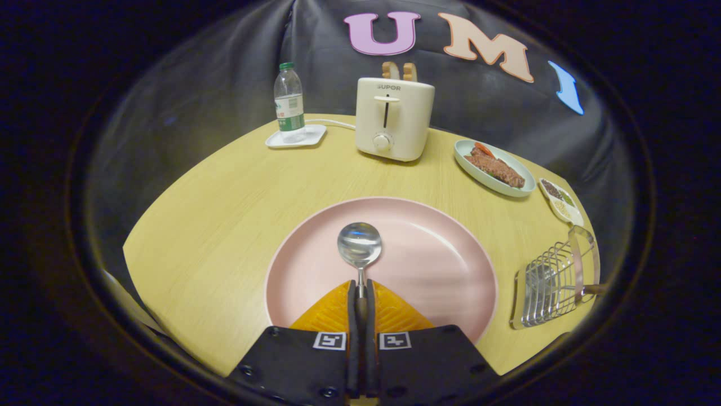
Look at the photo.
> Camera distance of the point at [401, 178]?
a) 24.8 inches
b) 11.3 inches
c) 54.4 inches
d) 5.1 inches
b) 11.3 inches
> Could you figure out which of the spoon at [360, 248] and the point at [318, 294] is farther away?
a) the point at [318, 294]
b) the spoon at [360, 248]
b) the spoon at [360, 248]
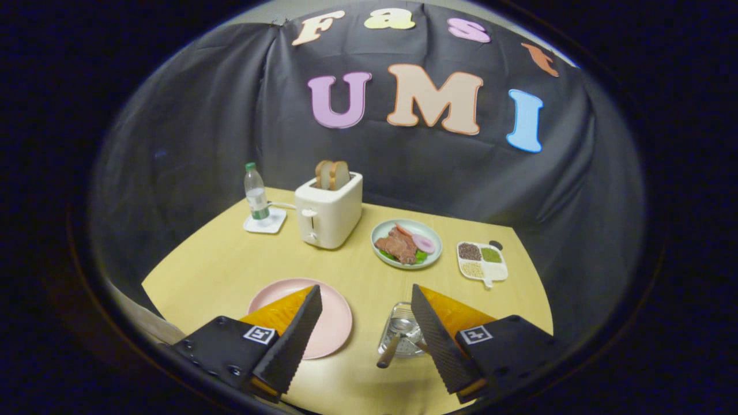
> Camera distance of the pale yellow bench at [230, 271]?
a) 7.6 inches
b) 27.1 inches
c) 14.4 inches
c) 14.4 inches
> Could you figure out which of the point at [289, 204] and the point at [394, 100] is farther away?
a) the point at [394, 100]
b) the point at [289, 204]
b) the point at [289, 204]
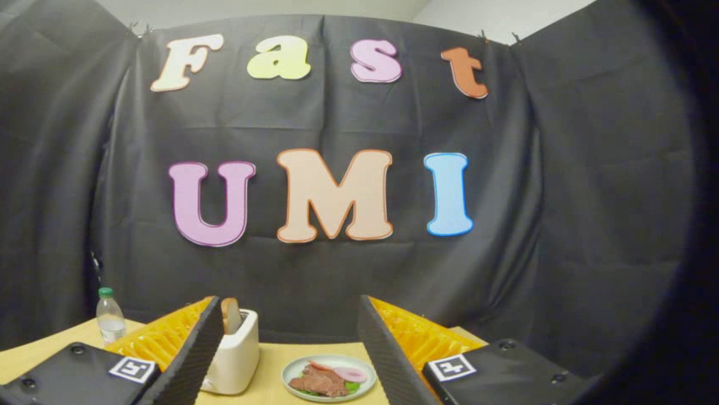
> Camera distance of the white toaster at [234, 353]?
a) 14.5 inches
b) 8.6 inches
a) 14.5 inches
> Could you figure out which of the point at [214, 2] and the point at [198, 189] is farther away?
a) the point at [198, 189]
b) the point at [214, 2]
b) the point at [214, 2]
